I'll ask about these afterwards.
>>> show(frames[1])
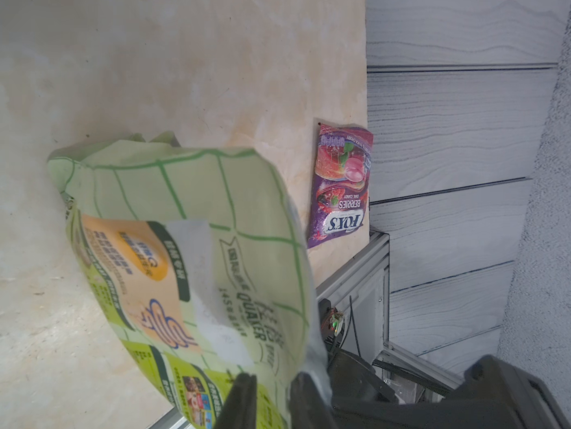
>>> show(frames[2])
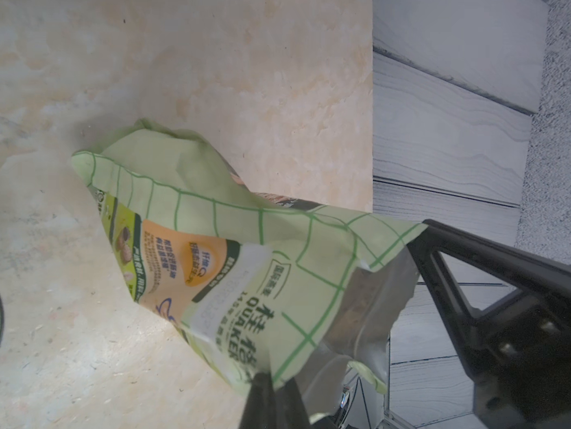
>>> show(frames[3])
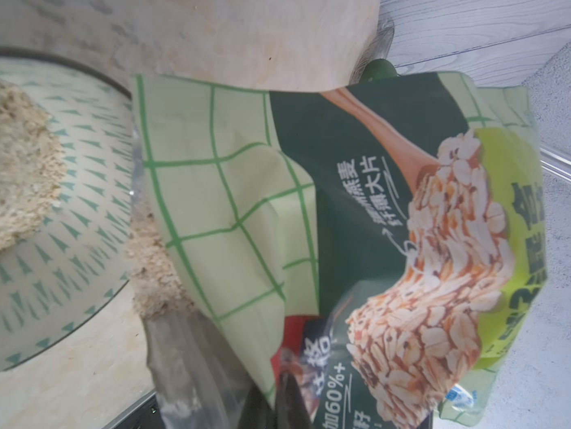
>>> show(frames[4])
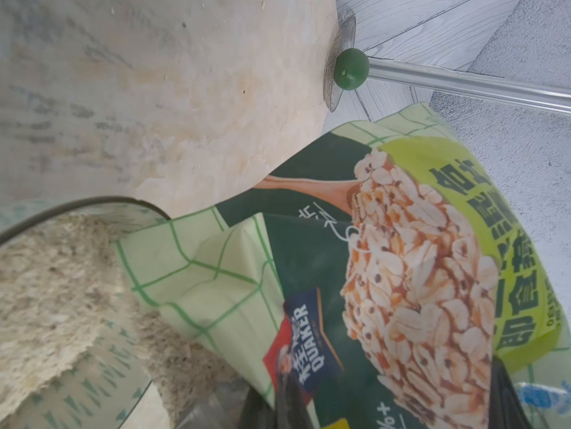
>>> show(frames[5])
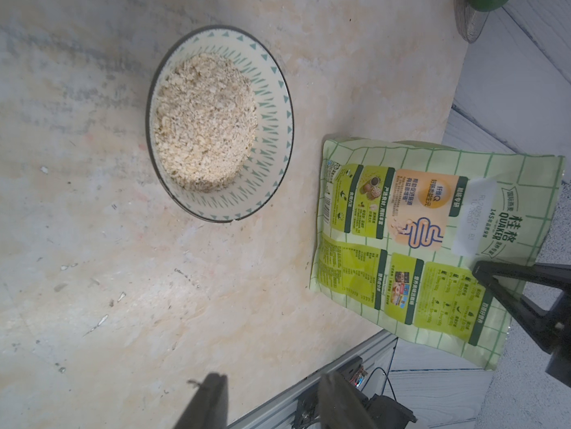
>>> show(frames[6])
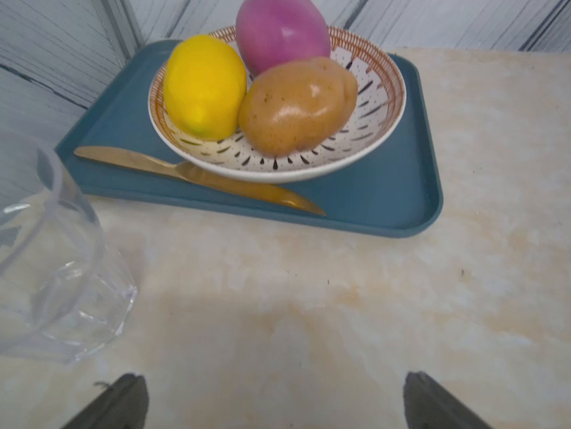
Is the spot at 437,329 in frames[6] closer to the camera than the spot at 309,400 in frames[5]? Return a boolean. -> true
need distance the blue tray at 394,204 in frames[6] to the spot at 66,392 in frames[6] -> 222mm
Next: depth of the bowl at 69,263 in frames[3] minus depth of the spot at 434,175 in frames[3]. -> 27mm
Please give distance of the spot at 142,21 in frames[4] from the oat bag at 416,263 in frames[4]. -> 177mm
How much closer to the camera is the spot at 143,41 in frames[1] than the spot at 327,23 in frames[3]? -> 116mm
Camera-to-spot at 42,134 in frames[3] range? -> 103mm
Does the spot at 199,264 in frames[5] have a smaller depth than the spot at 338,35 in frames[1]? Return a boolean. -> true
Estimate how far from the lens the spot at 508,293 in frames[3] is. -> 113mm
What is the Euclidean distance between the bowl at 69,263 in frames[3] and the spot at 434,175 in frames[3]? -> 176mm
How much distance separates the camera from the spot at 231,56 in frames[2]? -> 290mm
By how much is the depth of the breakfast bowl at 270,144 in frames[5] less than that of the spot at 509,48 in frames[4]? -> 263mm
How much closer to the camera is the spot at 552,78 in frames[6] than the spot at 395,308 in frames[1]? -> 322mm
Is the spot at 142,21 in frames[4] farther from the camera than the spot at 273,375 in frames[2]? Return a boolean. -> true
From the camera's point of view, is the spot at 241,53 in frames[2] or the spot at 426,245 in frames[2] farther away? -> the spot at 241,53 in frames[2]
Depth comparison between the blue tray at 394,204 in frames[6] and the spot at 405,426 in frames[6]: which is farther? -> the blue tray at 394,204 in frames[6]
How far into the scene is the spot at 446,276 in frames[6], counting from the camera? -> 178mm
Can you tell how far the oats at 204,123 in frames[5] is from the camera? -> 180mm
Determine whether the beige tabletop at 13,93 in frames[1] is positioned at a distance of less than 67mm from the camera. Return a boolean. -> false
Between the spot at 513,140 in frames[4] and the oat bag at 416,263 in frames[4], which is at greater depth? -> the spot at 513,140 in frames[4]
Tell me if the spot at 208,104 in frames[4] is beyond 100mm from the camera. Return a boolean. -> true
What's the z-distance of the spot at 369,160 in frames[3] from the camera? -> 105mm
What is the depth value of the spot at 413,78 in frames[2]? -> 479mm
